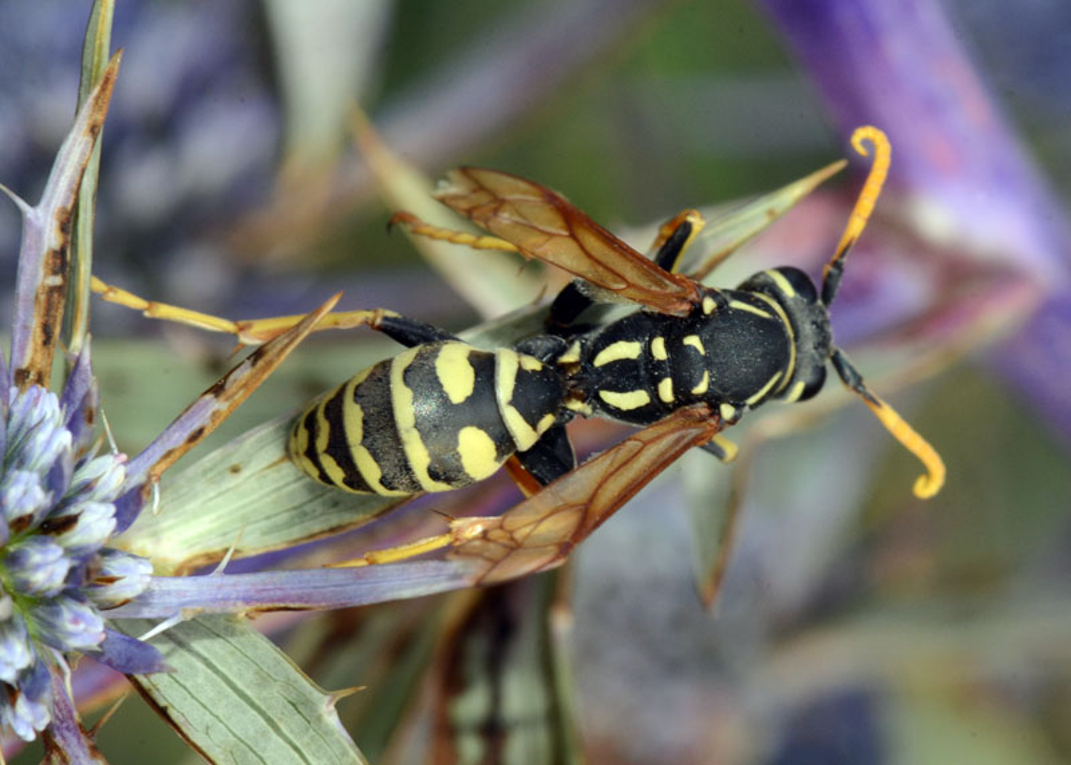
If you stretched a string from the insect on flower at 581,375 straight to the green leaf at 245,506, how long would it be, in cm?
That's roughly 1.2 cm.
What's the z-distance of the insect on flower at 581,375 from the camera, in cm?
Its depth is about 5.2 cm.
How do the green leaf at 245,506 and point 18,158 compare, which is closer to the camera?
The green leaf at 245,506 is closest.
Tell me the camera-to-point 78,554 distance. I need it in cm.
Roughly 4.0 cm.
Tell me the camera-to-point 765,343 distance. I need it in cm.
Around 5.1 cm.
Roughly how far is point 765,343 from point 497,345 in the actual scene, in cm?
That's roughly 0.8 cm.
